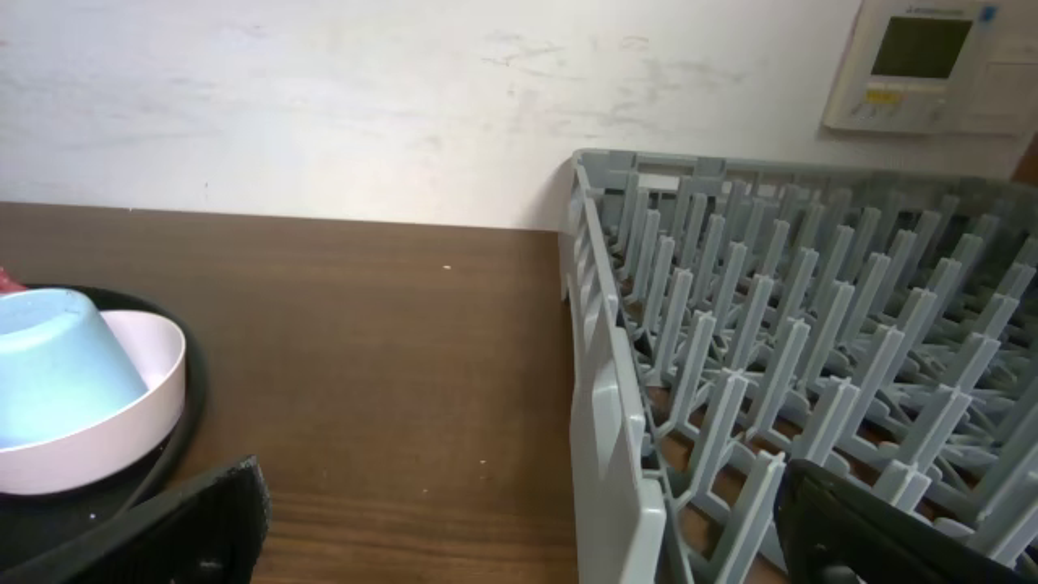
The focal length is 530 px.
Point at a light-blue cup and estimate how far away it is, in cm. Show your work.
Location: (70, 378)
Edges: (73, 291), (73, 432)
Span in pixels = 432 − 291 = 141 px
Actual span ≈ 7.4 cm
Distance from the camera = focal length × actual span ÷ span in pixels = 530 × 7.4 ÷ 141 = 27.8 cm
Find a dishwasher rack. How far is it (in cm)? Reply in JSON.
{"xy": [733, 252], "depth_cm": 42.1}
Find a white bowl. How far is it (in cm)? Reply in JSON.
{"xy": [55, 464], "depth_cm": 26.0}
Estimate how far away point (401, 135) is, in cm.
56.9
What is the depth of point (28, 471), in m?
0.256
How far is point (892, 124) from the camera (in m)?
0.547
